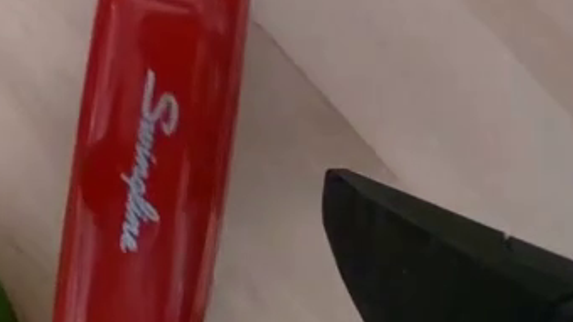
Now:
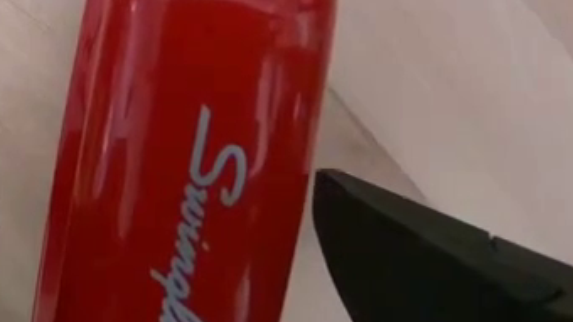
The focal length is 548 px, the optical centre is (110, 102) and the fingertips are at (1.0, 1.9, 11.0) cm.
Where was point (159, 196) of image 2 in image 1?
[125, 127]
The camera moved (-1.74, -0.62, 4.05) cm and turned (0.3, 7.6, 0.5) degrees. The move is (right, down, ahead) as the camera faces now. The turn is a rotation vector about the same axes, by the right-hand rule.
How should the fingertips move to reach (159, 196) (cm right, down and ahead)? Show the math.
In image 1: (125, 127)
Lens distortion: small
Without the rotation = (125, 127) rotated by (-0.3, -7.6, -0.5) degrees = (52, 130)
Disparity in x = 52 - 159 = -107 px
Pixels from centre = 52 - 110 = -58 px
Depth = (focal length × move right - pixels from centre × move ahead) / disparity = (548 × (-1.74) - (-58) × 4.05) / (-107) = (-953.52 - (-234.9)) / (-107) = -718.62 / (-107) = 6.7 cm
Right of the camera = (x - centre x) × depth / focal length = (159 - 110) × 6.7 / 548 = 0.6 cm
Down from the camera = (y - centre y) × depth / focal length = (196 - 102) × 6.7 / 548 = 1.1 cm
From the fingertips = (right, down, depth) - fingertips = (0.6, 1.1, 6.7) - (1.0, 1.9, 11.0) = (-0.4, -0.8, -4.3) cm
Between the fingers? no
